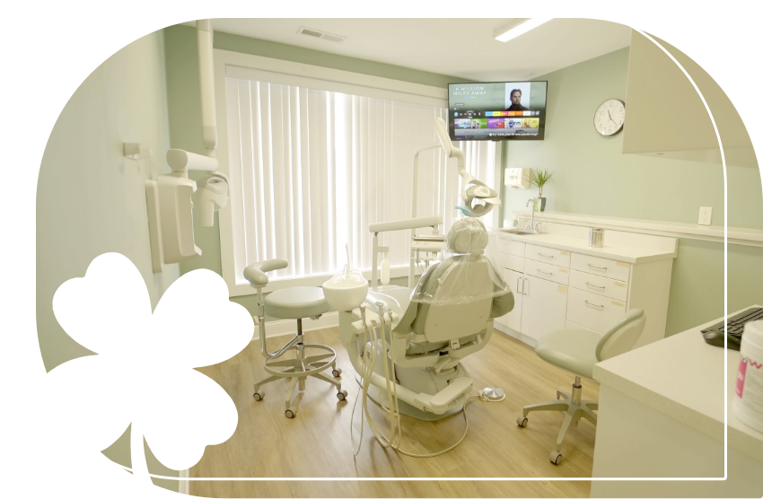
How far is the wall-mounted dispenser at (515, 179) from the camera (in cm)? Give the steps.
Edge pixels: (504, 178), (529, 178)
True size ≈ 26.1 cm
Size in pixels = 529 − 504 = 25 px
Focal length ≈ 360 px
Depth = focal length × true size ÷ size in pixels = 360 × 26.1 ÷ 25 = 375.8 cm
